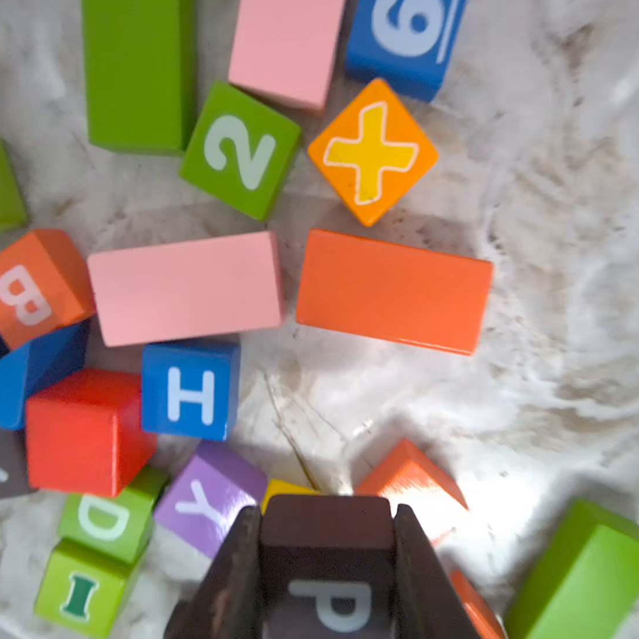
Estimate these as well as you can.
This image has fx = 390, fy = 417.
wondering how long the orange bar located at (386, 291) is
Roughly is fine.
6 cm
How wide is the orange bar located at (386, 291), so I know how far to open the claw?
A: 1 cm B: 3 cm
B
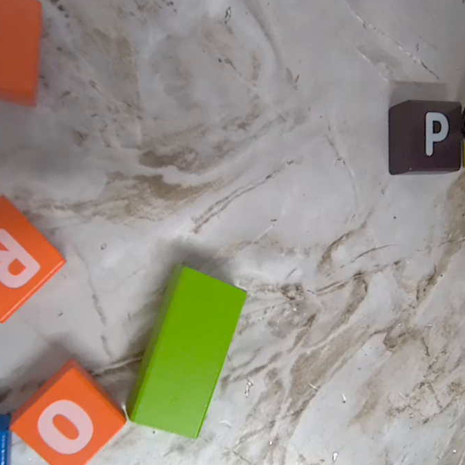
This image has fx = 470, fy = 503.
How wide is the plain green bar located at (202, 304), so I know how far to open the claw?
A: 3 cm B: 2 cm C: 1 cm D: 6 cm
A
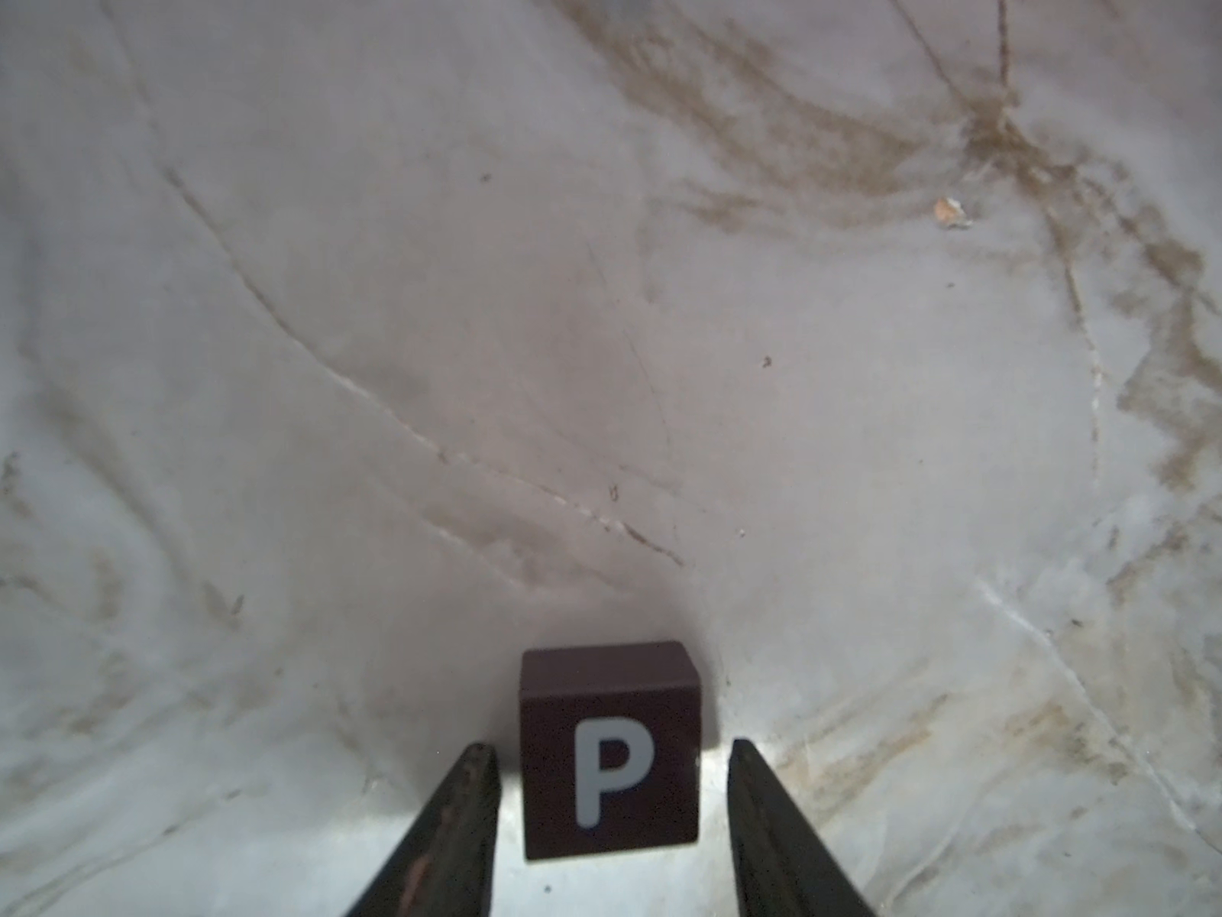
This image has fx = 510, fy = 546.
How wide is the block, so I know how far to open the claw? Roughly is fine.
3 cm
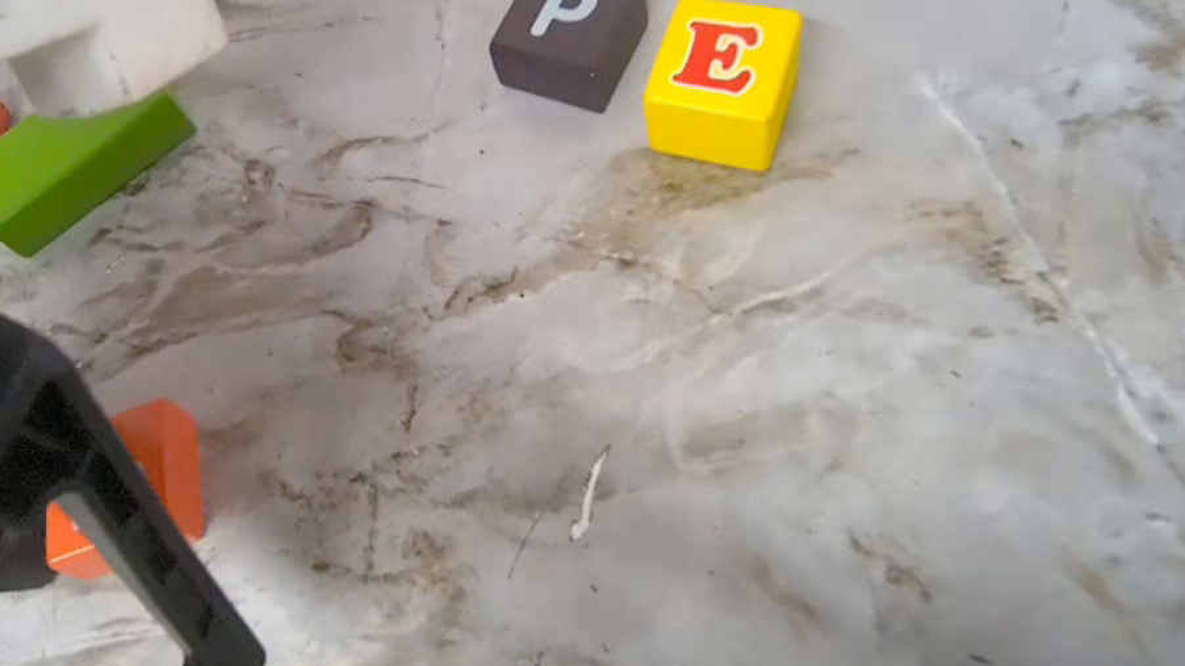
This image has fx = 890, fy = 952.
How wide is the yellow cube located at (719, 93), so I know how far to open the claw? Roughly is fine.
3 cm
